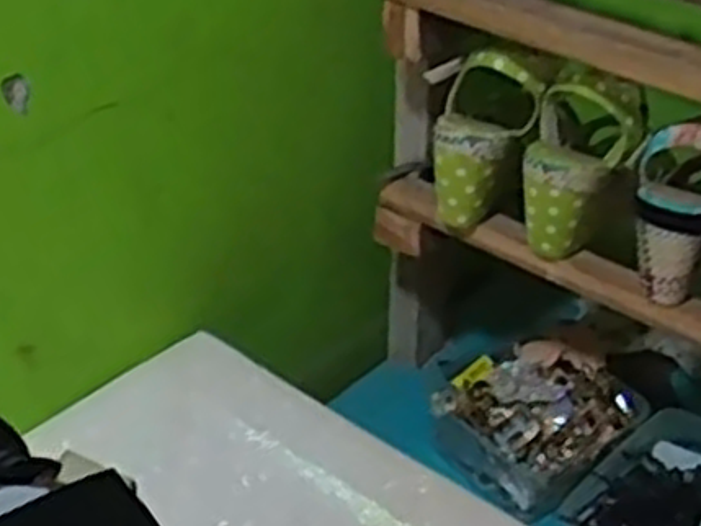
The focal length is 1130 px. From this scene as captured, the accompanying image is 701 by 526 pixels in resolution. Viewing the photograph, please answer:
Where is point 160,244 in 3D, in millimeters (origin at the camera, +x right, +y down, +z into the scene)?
(-145, -15, 891)

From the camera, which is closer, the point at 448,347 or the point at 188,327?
the point at 188,327

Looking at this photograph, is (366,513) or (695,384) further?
(695,384)

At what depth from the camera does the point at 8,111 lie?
2.499ft

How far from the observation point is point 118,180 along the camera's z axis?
2.760ft

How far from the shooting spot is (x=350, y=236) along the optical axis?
106.3 centimetres

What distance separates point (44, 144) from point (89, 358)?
18.8 centimetres

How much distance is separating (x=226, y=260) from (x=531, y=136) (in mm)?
272

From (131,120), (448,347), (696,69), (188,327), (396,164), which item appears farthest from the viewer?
(448,347)

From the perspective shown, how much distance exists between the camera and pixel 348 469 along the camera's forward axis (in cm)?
84.2

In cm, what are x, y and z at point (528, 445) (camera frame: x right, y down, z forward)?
(15.3, 15.7, 96.8)

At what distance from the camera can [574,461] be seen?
959 mm

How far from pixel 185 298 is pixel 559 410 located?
33.8 cm

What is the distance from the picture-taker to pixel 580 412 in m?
0.988

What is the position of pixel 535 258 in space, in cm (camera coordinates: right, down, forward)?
(14.7, -0.3, 89.1)

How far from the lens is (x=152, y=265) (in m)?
0.897

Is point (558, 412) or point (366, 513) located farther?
point (558, 412)

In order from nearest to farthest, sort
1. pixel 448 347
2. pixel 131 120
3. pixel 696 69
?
pixel 696 69
pixel 131 120
pixel 448 347

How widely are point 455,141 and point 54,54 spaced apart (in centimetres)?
29.6

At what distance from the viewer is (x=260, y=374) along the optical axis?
907mm

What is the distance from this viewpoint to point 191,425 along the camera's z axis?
0.876m

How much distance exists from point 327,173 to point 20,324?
300 millimetres
